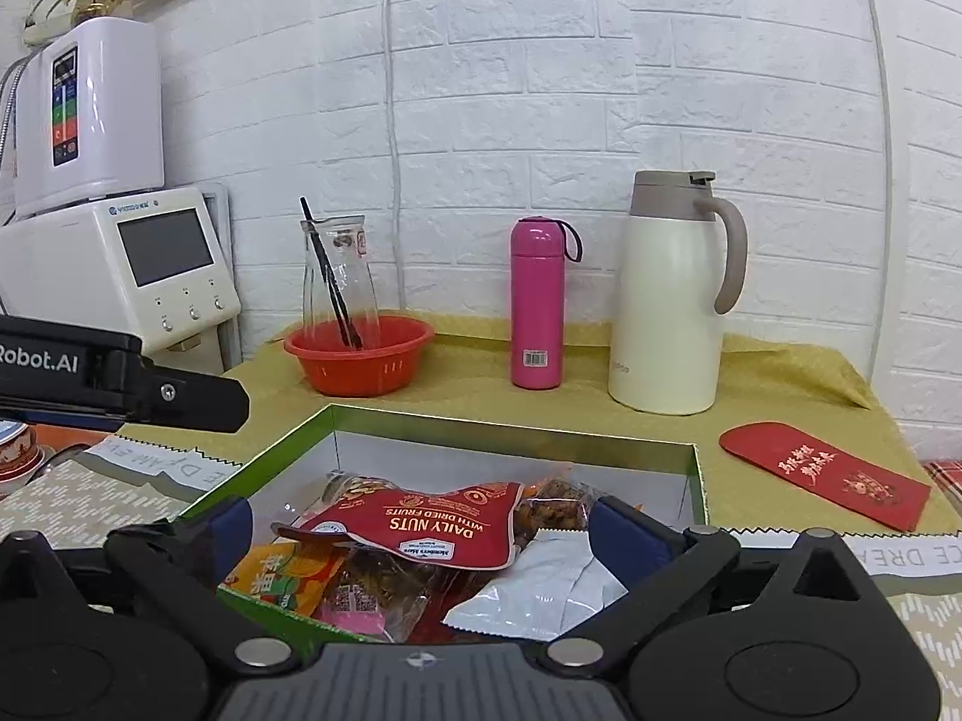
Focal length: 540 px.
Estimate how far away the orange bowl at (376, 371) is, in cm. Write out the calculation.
Real span ≈ 14.2 cm
Edges: (302, 368), (422, 348)
Span in the image = √((422 − 302)² + (368 − 348)²) = 122 px
Depth = focal length × real span ÷ span in the image = 540 × 14.2 ÷ 122 = 62.9 cm
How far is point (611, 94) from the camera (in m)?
0.557
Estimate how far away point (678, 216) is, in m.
0.481
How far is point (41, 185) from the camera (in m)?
0.652
